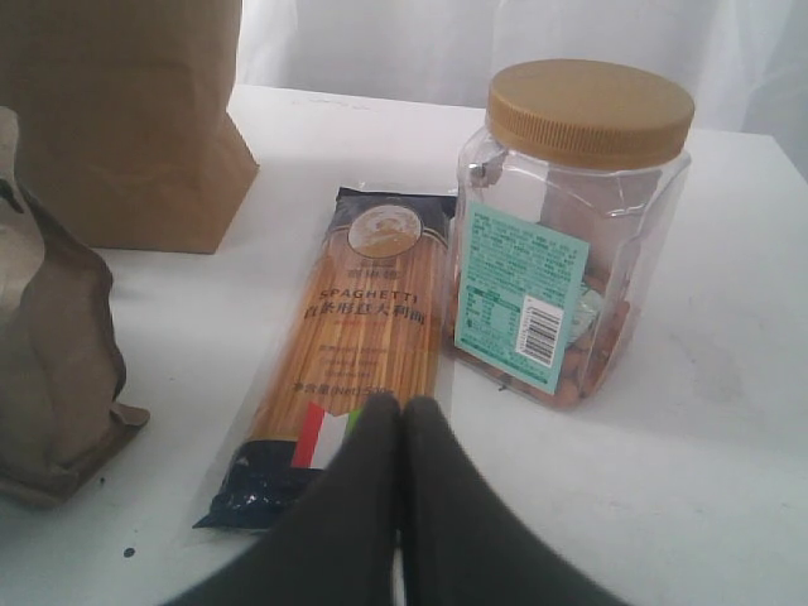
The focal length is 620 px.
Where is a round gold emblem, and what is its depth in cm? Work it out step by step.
Position in the image: (384, 231)
Endpoints: (349, 239), (420, 223)
Apparent size = sqrt((420 - 349)^2 + (239 - 223)^2) = 73 px
True size ≈ 5.2 cm
Depth = focal length * true size / apparent size = 620 * 5.2 / 73 = 44.2 cm
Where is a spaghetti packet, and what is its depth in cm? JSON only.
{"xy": [347, 366], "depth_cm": 33.0}
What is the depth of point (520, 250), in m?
0.305
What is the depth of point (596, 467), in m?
0.315
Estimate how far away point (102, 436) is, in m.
0.302
